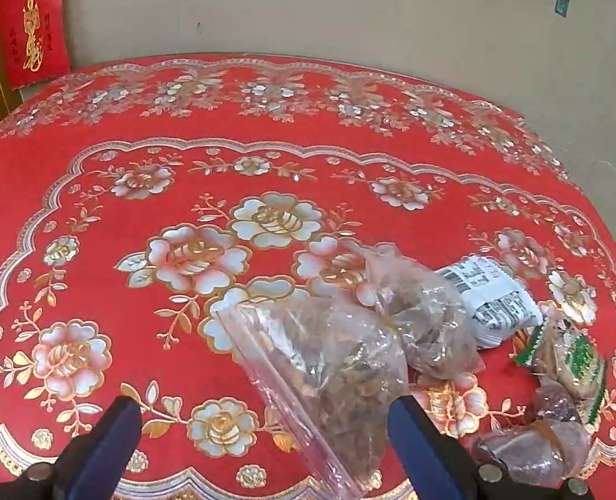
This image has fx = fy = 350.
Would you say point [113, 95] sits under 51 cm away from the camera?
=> yes
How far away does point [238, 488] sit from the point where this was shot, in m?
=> approximately 0.116 m
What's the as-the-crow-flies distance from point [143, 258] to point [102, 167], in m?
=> approximately 0.123 m
